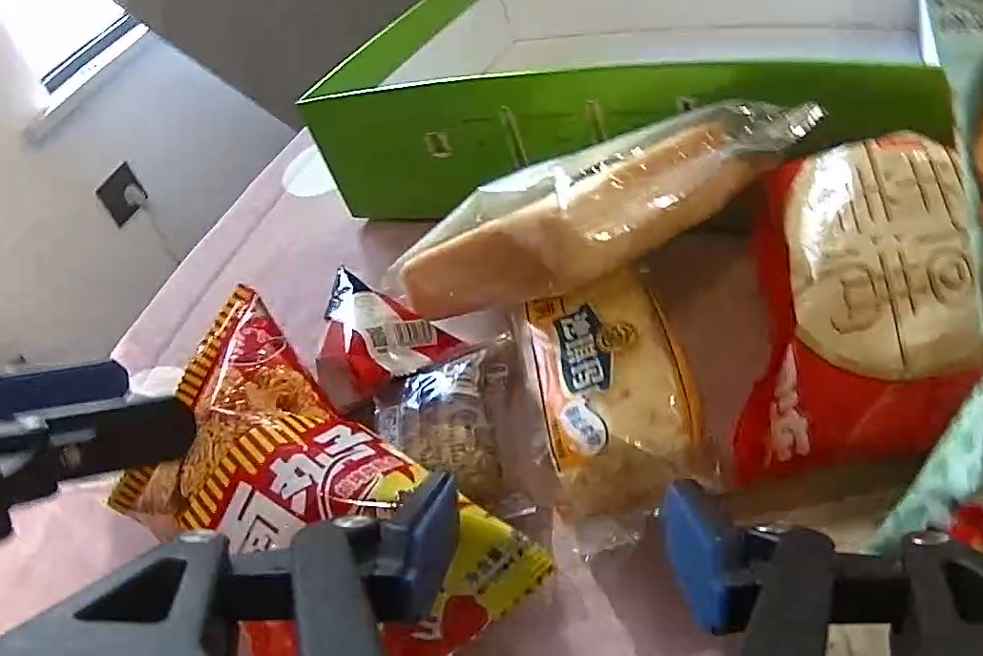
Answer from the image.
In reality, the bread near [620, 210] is 0.025 m wide.
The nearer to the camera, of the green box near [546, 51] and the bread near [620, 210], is the bread.
